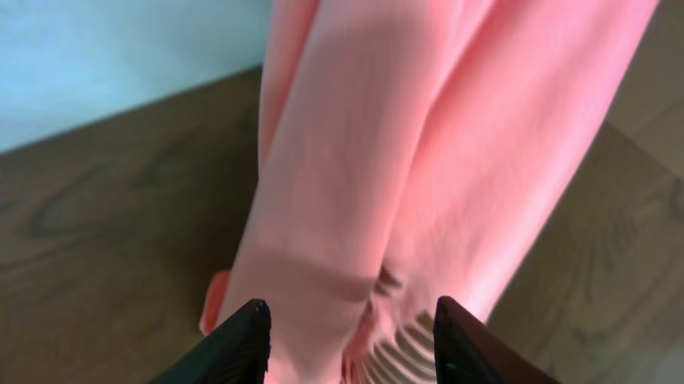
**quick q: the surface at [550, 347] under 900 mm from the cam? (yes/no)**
yes

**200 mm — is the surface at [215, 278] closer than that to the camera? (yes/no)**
no

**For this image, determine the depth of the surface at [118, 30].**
352 mm

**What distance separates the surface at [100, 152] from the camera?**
392 mm

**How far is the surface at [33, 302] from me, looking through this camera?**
304 mm

